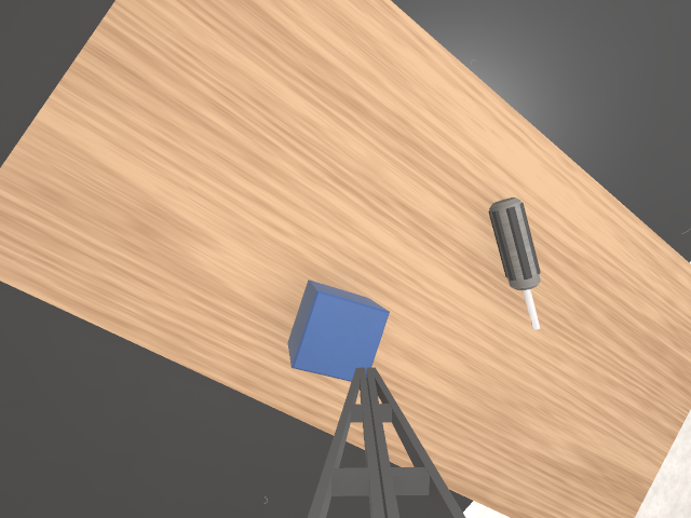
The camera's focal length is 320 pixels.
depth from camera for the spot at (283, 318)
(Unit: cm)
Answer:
approximately 22.9 cm
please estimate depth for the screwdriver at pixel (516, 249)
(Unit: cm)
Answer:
approximately 24.4 cm
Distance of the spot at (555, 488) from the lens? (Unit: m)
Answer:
approximately 0.297 m
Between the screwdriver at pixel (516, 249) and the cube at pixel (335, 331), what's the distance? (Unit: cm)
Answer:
approximately 15.6 cm
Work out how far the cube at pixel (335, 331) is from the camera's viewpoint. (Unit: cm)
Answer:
approximately 18.9 cm
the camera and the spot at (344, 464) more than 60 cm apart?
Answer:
no
